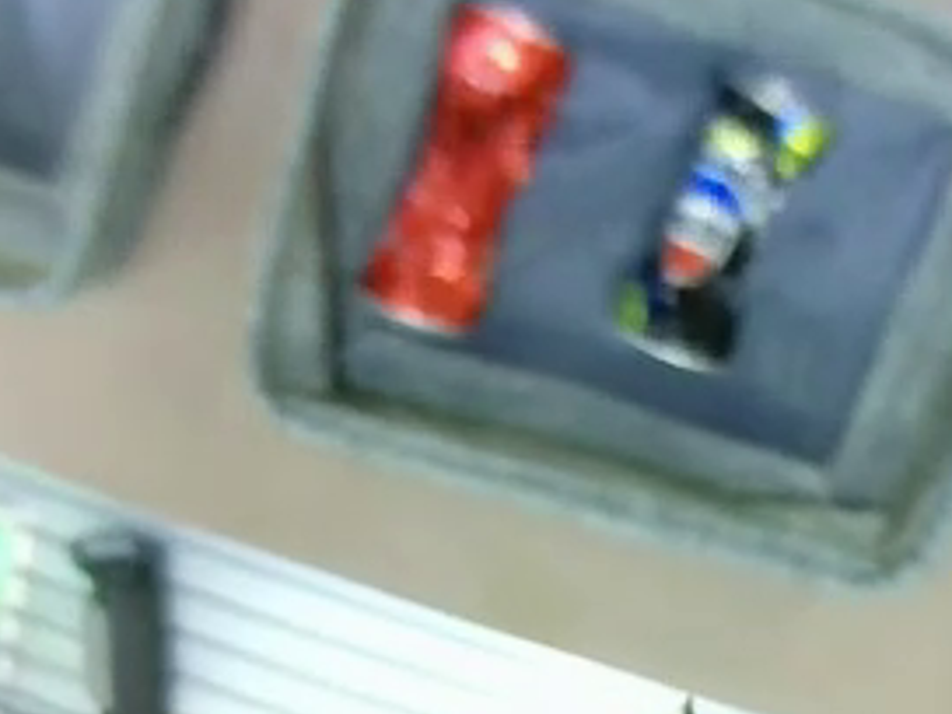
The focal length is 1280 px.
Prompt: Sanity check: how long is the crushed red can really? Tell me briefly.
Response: The object referred to as the crushed red can is roughly 125 mm long.

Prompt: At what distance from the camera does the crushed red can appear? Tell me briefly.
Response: The depth of the crushed red can is 457 mm.

